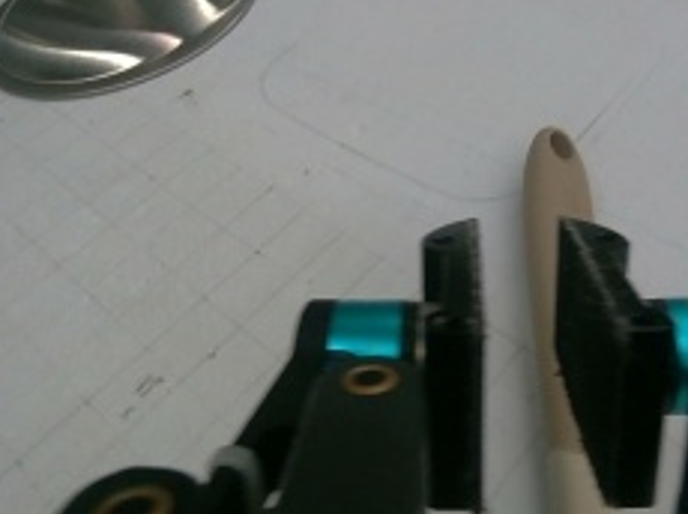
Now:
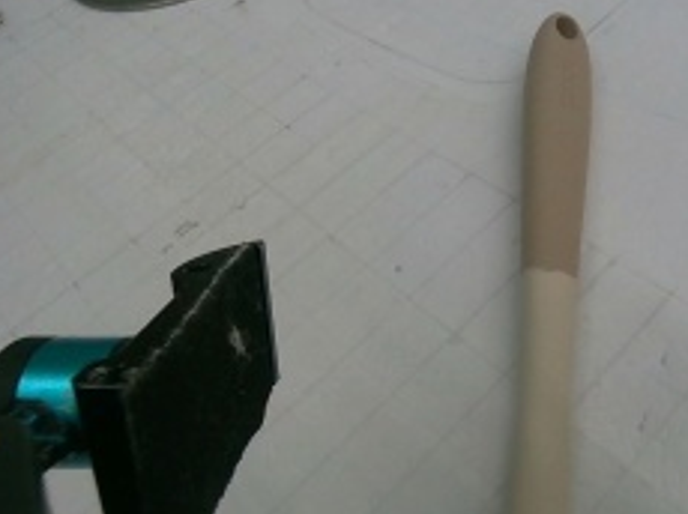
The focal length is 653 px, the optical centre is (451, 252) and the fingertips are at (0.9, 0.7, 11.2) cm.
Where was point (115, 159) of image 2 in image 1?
[54, 293]
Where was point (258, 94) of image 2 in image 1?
[220, 210]
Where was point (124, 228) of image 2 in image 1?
[73, 385]
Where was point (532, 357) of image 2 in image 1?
out of view
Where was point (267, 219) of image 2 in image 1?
[246, 372]
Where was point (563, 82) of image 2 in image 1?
[566, 211]
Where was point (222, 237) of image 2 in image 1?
[195, 395]
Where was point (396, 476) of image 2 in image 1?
out of view
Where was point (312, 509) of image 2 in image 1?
out of view
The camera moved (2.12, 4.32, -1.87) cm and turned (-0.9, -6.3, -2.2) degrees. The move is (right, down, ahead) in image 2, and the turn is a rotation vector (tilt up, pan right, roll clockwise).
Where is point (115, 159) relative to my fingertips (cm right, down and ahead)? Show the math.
In image 1: (54, 293)
Lens distortion: small
Without the rotation = (54, 293) rotated by (0.9, 6.3, 2.2) degrees = (146, 268)
Shift in y = 268 - 159 = 109 px
Pixels from centre = 268 - 252 = 16 px
Depth = (focal length * move down - pixels from centre * move ahead) / shift = (653 * 4.32 - 16 * (-1.87)) / 109 = (2820.96 - (-29.92)) / 109 = 2850.88 / 109 = 26.2 cm
Right of the camera = (x - centre x) * depth / focal length = (115 - 451) * 26.2 / 653 = -13.5 cm
Down from the camera = (y - centre y) * depth / focal length = (159 - 252) * 26.2 / 653 = -3.7 cm
Offset = (right, down, depth) - fingertips = (-13.5, -3.7, 26.2) - (0.9, 0.7, 11.2) = (-14.4, -4.4, 15.0) cm
Between the fingers? no
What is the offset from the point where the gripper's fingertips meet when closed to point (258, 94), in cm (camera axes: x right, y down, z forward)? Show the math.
In image 1: (220, 210)
Lens distortion: small
Without the rotation = (220, 210) rotated by (0.9, 6.3, 2.2) degrees = (300, 194)
Shift in y = 194 - 94 = 100 px
Pixels from centre = 194 - 252 = -58 px
Depth = (focal length * move down - pixels from centre * move ahead) / shift = (653 * 4.32 - (-58) * (-1.87)) / 100 = (2820.96 - 108.46) / 100 = 2712.5 / 100 = 27.1 cm
Right of the camera = (x - centre x) * depth / focal length = (258 - 451) * 27.1 / 653 = -8.0 cm
Down from the camera = (y - centre y) * depth / focal length = (94 - 252) * 27.1 / 653 = -6.6 cm
Offset = (right, down, depth) - fingertips = (-8.0, -6.6, 27.1) - (0.9, 0.7, 11.2) = (-8.9, -7.3, 15.9) cm
Between the fingers? no
